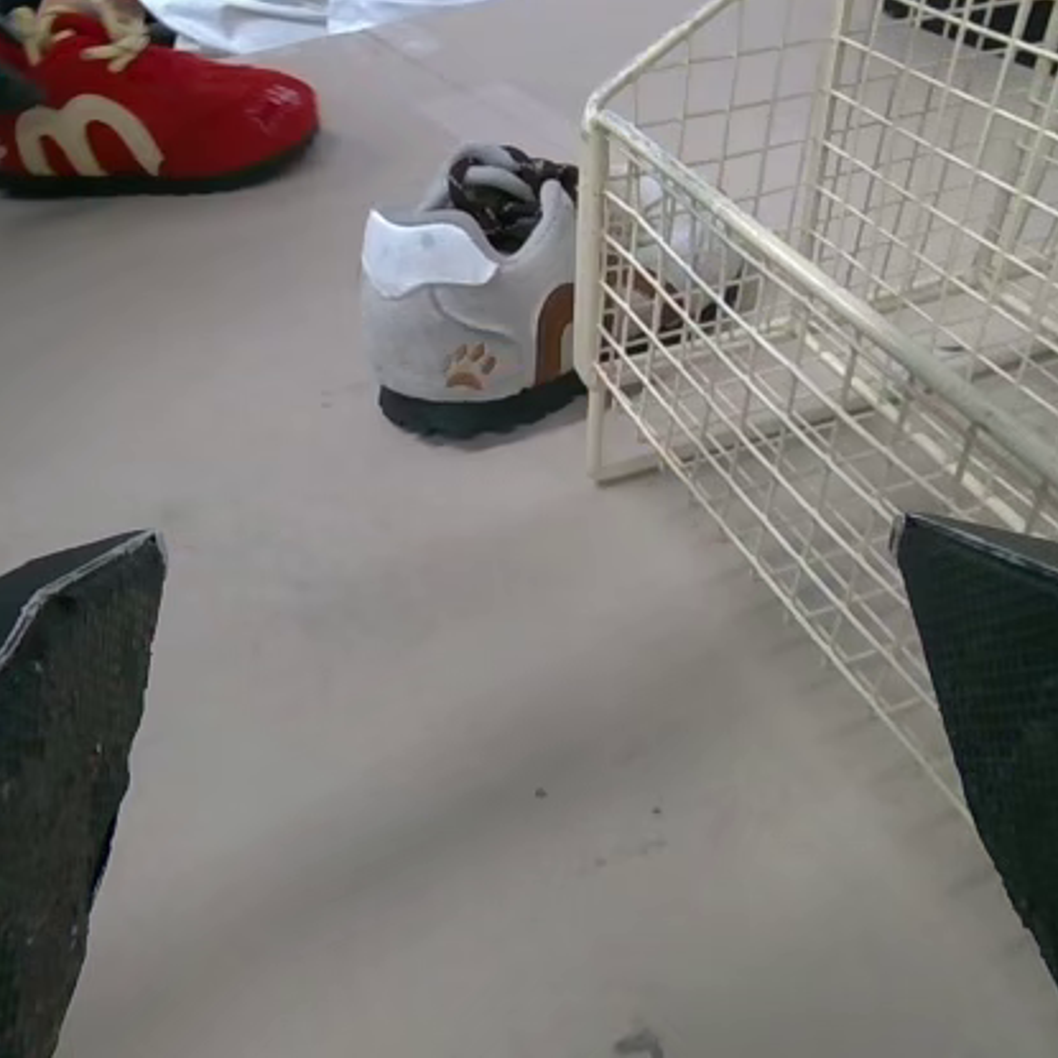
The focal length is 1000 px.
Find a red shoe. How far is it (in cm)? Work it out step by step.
Position in the image: (141, 115)
Opposite edges: (139, 20), (142, 191)
Apparent span = sqrt((142 - 139)**2 + (191 - 20)**2) = 171 px
Actual span ~ 7.4 cm
Depth = focal length * actual span / apparent span = 1000 * 7.4 / 171 = 43.3 cm
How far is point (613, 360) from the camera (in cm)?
27.6
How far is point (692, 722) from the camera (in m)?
0.209
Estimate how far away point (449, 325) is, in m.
0.283
